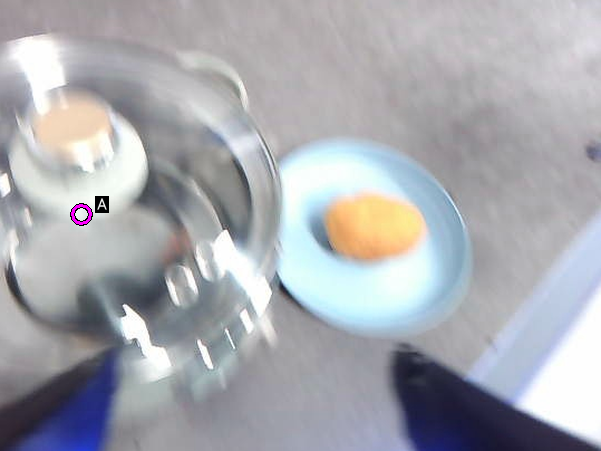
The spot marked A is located 186mm from the end effector's fingertips.
